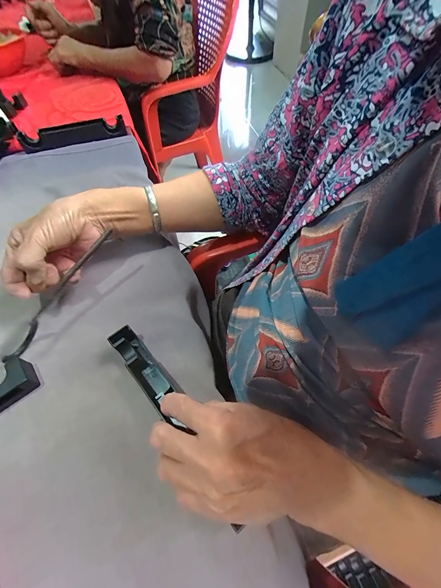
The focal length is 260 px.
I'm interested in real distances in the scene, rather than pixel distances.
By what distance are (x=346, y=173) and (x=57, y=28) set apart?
96.3 cm

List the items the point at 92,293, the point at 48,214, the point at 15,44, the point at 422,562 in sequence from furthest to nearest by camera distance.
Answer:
the point at 15,44 → the point at 92,293 → the point at 48,214 → the point at 422,562

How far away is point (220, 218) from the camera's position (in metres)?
0.348

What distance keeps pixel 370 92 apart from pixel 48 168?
522mm

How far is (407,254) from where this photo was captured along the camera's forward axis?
151 millimetres

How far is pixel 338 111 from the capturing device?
7.42 inches

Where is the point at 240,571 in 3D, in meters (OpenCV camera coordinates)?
(0.016, 0.216, 0.201)

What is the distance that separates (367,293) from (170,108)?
0.878m

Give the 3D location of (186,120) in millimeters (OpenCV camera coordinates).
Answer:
(-114, -588, 879)

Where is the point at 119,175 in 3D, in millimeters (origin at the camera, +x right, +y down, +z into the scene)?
(-173, -202, 442)

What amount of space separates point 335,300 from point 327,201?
0.078 meters

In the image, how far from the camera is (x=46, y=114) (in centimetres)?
60.0

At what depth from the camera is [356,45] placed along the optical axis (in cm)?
16.9

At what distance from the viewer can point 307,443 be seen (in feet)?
0.613

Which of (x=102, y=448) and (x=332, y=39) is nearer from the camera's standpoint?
(x=332, y=39)

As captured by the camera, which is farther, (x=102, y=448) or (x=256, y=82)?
(x=256, y=82)

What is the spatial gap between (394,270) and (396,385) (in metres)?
0.077

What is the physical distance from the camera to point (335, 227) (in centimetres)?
19.9

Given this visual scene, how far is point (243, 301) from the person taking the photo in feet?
1.105

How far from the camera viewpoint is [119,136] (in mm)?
521

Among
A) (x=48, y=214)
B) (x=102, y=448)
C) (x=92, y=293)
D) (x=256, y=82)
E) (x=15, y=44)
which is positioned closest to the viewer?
(x=102, y=448)

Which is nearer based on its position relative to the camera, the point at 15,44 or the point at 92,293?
the point at 92,293

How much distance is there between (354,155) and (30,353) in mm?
362
